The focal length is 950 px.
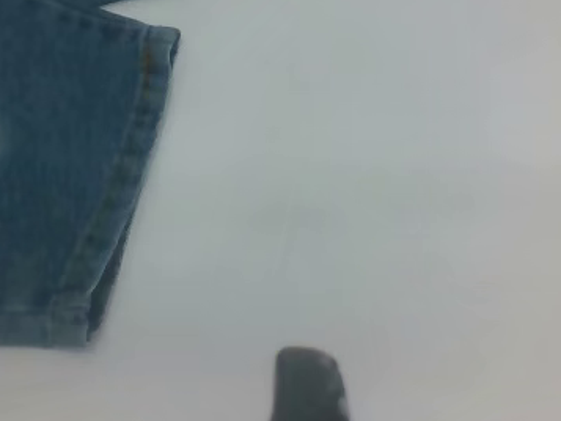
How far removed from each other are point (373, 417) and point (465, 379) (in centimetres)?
4.4

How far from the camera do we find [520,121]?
1.637 ft

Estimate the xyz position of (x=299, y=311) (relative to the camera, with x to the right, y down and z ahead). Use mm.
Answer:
(8, 46, 438)

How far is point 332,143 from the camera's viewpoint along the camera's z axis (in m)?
0.485

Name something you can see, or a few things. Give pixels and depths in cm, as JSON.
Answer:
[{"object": "leg", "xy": [123, 179], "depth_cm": 46.6}]

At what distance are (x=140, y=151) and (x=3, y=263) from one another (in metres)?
0.088

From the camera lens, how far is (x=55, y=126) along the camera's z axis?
0.479 m

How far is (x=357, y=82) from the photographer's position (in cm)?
50.6

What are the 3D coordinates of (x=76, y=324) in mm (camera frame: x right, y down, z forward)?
(-91, 51, 424)

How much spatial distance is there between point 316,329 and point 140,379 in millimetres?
81

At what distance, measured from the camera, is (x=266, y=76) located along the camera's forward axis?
50.6cm

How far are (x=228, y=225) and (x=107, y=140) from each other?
78 mm

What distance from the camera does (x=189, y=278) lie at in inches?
17.44

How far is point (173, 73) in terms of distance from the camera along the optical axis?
1.656 feet

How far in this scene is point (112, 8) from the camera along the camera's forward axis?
0.530m
